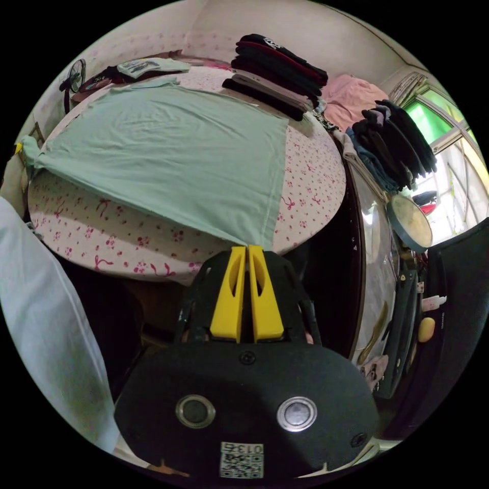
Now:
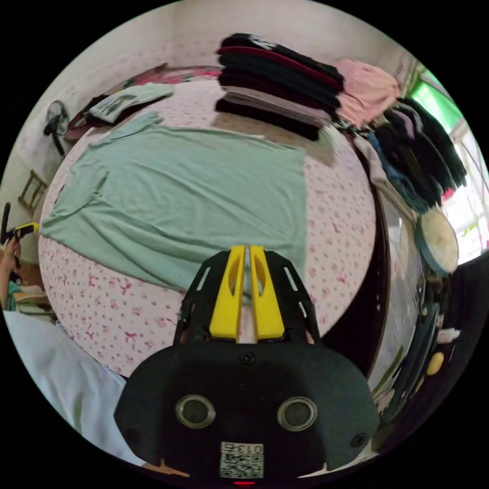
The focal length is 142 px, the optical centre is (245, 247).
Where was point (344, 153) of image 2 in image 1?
[323, 136]
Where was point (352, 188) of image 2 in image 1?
[325, 155]
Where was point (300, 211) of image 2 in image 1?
[279, 147]
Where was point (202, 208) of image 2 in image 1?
[205, 126]
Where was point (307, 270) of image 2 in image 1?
[285, 180]
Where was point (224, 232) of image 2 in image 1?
[219, 140]
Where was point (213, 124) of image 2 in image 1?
[220, 93]
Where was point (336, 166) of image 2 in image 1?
[313, 139]
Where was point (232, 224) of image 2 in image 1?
[226, 137]
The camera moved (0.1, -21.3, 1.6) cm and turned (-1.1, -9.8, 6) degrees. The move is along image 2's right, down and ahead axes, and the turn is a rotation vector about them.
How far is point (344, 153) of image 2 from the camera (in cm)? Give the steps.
Match in image 1: (323, 136)
Lens distortion: too large to triangulate
Estimated depth ≈ 41.8 cm
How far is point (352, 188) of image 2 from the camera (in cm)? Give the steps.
Match in image 1: (325, 155)
Lens distortion: too large to triangulate
Estimated depth ≈ 35.6 cm
